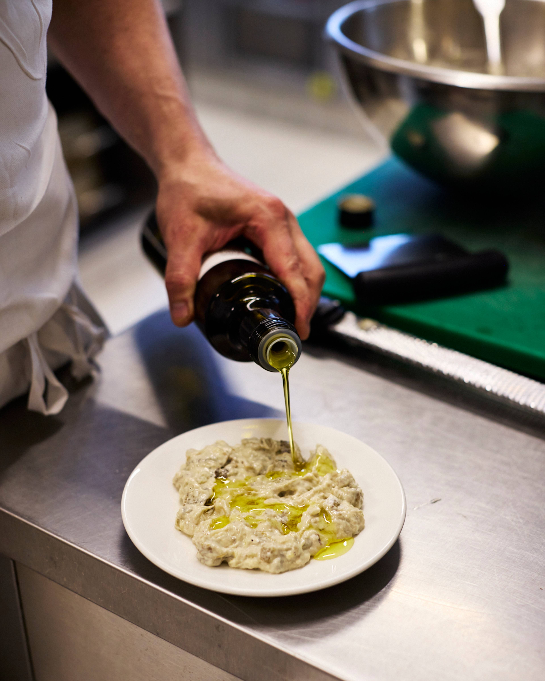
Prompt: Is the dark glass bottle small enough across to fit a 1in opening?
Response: no

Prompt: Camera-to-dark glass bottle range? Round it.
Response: 32in

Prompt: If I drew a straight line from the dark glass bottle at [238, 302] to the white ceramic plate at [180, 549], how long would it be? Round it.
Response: 8in

